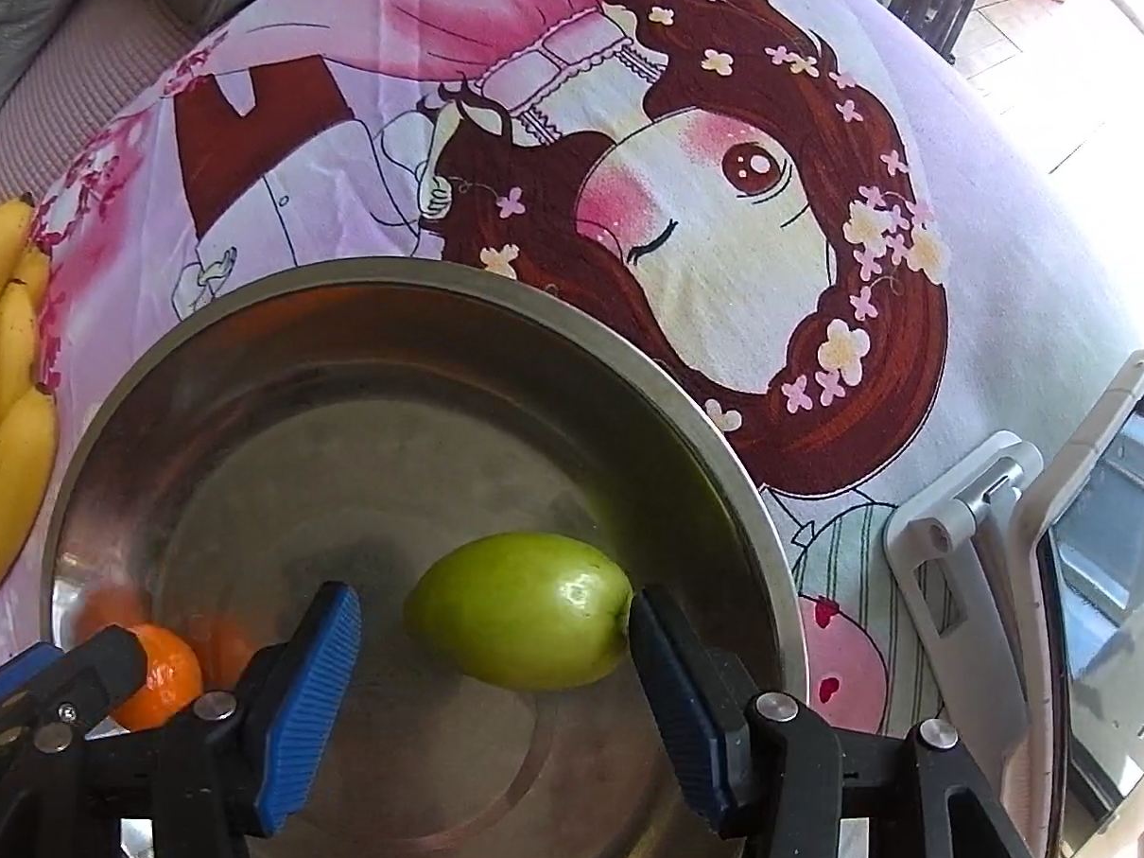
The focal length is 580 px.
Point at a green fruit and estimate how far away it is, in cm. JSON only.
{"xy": [528, 611], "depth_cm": 11.4}
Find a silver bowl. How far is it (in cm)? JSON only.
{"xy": [349, 419], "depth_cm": 17.5}
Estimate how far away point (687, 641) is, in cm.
9.0
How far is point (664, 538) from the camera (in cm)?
14.1
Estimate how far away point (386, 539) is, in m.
0.168
